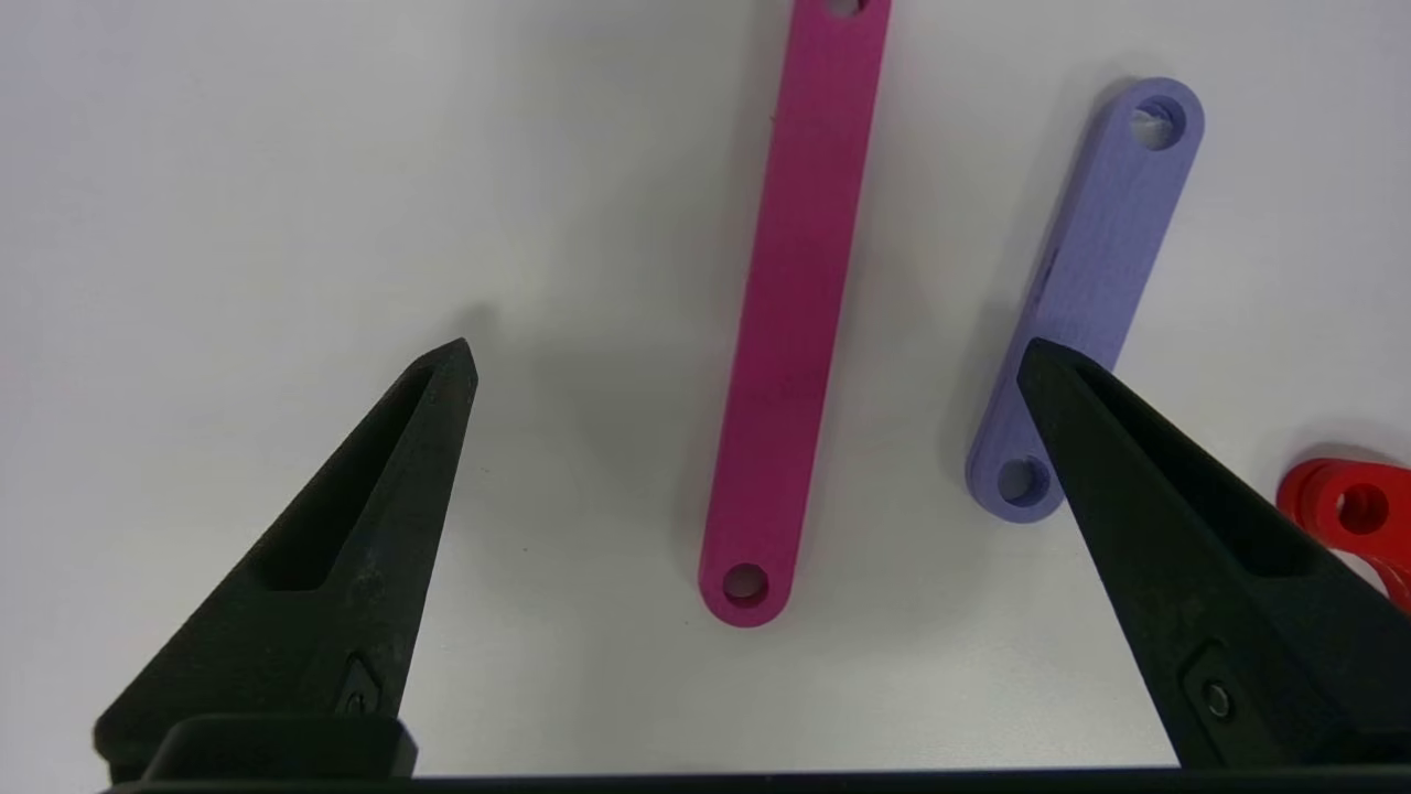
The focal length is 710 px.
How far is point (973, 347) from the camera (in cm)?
14.1
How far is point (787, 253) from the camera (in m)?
0.135
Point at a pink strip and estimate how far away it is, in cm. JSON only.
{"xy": [835, 42], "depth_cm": 13.2}
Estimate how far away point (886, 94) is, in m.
0.139
